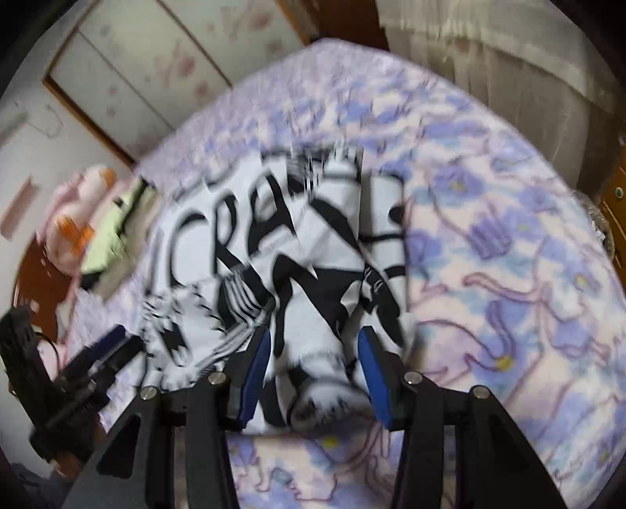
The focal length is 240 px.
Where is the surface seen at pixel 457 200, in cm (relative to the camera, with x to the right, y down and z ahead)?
(13.2, -6.4, 18.6)

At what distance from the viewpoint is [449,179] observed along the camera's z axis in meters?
0.199

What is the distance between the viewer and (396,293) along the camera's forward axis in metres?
0.161

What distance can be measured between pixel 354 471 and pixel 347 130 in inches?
15.34

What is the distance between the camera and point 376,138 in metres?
0.268

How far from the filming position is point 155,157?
1095mm

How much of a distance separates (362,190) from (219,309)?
6.58 inches

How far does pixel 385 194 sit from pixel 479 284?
0.116 metres

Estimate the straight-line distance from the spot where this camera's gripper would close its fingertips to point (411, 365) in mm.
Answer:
78

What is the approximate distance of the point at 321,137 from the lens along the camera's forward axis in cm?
32.0

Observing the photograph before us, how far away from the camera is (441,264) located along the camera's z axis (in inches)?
6.76

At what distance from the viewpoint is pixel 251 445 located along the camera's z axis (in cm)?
17.1

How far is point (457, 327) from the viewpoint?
0.478 ft

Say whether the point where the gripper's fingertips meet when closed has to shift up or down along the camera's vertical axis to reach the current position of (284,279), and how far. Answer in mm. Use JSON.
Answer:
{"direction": "up", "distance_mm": 29}

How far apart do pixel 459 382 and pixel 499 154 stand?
0.775 ft

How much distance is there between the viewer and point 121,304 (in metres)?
0.417

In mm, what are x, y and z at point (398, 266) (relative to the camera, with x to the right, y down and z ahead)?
(64, -2, 174)

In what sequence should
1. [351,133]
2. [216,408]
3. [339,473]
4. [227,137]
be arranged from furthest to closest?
[227,137]
[351,133]
[339,473]
[216,408]

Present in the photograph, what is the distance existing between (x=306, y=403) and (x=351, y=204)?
141mm

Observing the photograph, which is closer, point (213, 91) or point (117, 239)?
point (117, 239)

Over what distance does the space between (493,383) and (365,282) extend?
0.118 metres

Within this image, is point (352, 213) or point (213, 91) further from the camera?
point (213, 91)

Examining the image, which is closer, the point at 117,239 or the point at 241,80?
the point at 117,239

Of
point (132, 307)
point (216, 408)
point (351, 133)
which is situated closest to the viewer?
point (216, 408)

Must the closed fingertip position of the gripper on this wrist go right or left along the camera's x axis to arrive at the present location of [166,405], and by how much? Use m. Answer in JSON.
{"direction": "left", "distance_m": 0.054}

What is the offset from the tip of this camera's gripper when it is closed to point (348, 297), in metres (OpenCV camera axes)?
(0.021, -0.018, 0.025)

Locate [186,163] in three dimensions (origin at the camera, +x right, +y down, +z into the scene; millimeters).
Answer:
(-396, -330, 615)
